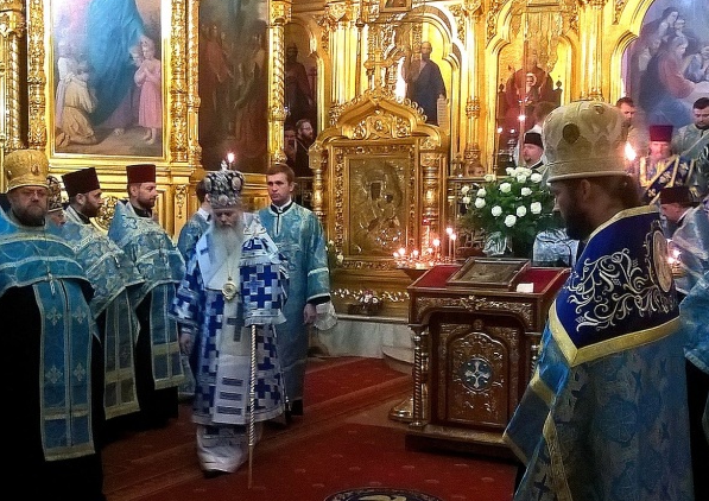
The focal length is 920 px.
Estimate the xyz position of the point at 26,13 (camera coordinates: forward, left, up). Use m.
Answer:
(10.59, 3.76, 2.72)

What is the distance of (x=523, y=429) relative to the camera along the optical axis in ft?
8.58

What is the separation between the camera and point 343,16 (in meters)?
12.1

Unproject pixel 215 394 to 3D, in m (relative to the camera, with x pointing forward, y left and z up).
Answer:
(5.71, 0.86, -0.89)

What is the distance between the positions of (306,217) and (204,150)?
389 centimetres

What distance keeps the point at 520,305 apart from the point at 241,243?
182cm

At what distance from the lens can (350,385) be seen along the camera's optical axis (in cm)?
877

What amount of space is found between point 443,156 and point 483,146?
0.68 m

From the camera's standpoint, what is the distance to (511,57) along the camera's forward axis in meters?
11.2

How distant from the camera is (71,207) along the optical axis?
7.05 metres

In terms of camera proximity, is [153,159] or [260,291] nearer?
[260,291]

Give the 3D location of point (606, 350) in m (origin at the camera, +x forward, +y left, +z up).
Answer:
(2.45, -0.67, -0.27)

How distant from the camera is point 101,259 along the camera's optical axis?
6640 millimetres

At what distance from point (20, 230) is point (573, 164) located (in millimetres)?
3437

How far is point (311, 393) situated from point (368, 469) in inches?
100

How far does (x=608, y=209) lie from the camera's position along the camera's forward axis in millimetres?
2603

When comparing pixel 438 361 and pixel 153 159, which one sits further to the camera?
pixel 153 159

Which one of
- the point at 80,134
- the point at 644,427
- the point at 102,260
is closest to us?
the point at 644,427

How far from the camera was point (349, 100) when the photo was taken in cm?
1181

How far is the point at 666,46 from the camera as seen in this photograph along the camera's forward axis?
33.7 feet

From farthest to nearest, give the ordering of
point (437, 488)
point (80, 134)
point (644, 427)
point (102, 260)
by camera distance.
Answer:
point (80, 134) > point (102, 260) > point (437, 488) > point (644, 427)

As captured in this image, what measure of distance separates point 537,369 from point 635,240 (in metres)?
0.45

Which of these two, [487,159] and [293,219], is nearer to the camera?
[293,219]
